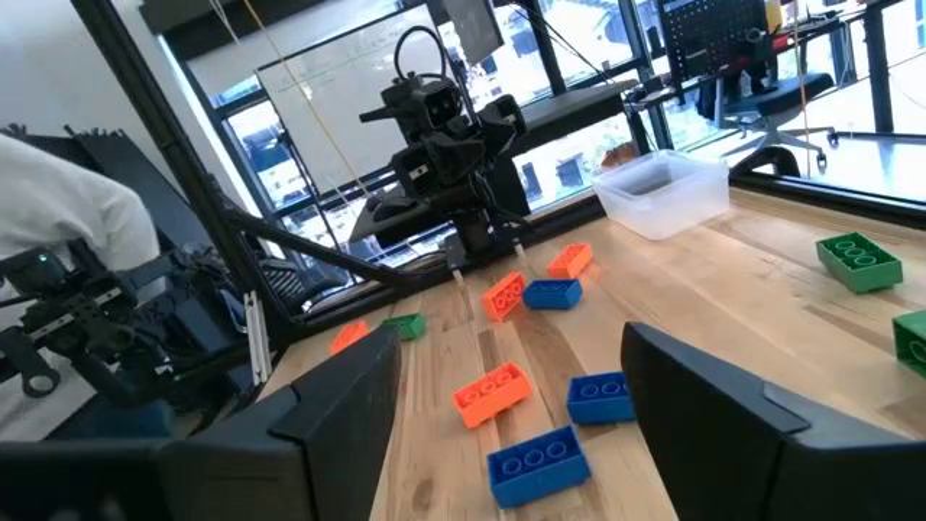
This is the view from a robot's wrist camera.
Would at least one of these be false in the camera view: 'the green block at x=863, y=267 is left of the gripper', 'the gripper is right of the green block at x=863, y=267'?
yes
If the robot finishes with the green block at x=863, y=267 and moves on to the blue block at x=538, y=468, is its sideways motion in the image to the left or right?
left
